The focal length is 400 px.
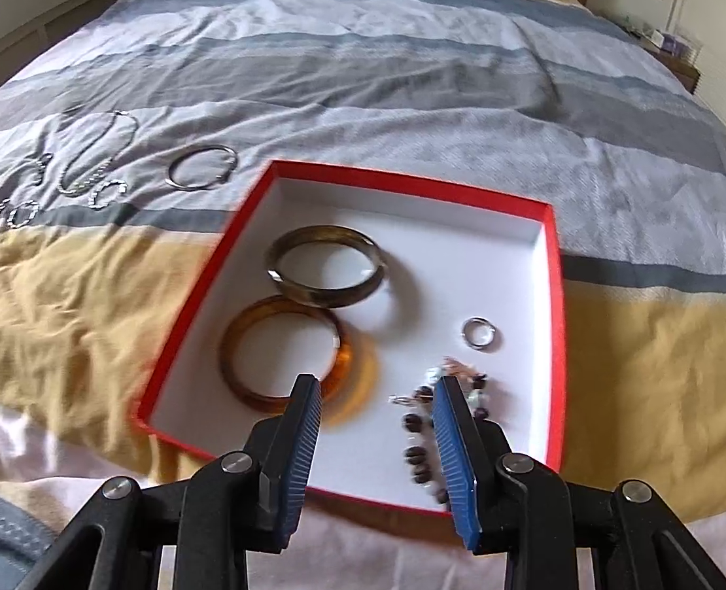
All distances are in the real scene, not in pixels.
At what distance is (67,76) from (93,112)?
29.9 cm

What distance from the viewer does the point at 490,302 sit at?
0.820ft

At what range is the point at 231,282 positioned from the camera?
24.9 centimetres

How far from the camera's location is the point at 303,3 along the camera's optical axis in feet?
2.293

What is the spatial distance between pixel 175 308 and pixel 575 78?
586 millimetres

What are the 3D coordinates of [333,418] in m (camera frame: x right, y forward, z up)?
(-0.016, 0.210, -0.067)

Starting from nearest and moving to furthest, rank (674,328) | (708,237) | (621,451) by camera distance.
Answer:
(621,451)
(674,328)
(708,237)

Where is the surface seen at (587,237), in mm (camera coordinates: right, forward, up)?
(174, 277, 44)

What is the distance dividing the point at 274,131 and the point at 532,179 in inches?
9.65

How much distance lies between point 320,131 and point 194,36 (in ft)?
1.598

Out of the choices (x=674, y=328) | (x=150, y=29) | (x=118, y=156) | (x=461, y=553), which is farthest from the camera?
(x=150, y=29)

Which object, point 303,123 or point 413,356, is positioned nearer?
point 413,356

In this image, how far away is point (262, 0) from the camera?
0.723 meters

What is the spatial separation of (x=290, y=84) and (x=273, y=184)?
222mm

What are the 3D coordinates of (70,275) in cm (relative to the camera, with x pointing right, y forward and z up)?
(-22.8, 25.3, 1.4)

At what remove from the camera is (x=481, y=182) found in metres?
0.313

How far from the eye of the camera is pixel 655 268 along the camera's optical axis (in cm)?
25.6

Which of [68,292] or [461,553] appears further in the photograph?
[68,292]

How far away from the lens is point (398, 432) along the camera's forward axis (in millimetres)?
205

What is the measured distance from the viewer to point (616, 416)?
0.198 meters

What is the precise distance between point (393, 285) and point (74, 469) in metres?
0.234

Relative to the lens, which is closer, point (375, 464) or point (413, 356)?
point (375, 464)

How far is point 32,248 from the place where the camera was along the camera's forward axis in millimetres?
275
